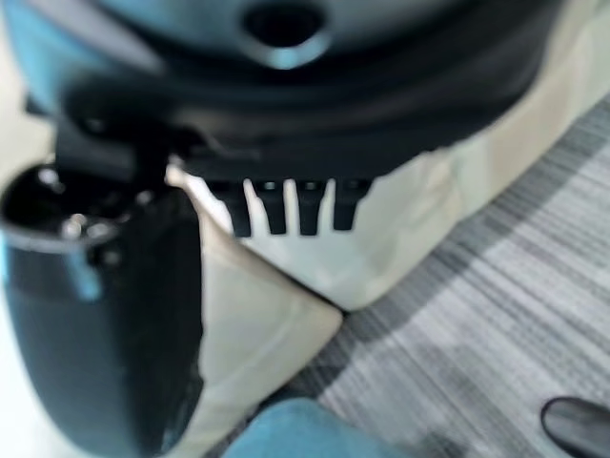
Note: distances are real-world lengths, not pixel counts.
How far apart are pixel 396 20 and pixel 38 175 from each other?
73mm

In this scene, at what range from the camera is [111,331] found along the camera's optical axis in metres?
0.061

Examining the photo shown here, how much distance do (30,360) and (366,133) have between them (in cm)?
9.2

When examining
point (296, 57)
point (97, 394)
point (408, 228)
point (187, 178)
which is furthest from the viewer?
point (408, 228)

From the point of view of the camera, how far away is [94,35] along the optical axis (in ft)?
0.135

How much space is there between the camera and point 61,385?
0.067m

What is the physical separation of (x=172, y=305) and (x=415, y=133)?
0.238 ft

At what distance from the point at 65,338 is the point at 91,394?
17 millimetres

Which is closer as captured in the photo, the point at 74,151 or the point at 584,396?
the point at 74,151

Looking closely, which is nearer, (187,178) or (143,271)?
(143,271)

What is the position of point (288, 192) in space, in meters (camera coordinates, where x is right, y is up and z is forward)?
(-0.012, 0.035, 0.215)

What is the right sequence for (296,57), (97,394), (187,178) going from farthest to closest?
1. (187,178)
2. (97,394)
3. (296,57)

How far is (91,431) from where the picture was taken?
0.243ft

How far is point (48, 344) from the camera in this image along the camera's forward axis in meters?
0.062

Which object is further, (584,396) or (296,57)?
(584,396)

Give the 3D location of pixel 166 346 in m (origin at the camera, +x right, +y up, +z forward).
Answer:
(-0.036, -0.028, 0.075)

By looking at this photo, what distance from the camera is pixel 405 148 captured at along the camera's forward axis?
0.070m

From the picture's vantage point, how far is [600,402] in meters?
0.363

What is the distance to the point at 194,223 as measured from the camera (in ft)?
0.258

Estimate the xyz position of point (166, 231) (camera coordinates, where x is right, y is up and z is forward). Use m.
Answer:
(-0.033, 0.002, 0.068)

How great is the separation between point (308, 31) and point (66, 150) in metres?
0.052

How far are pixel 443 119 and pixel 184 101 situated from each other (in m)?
0.052

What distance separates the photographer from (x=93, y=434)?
2.93 inches
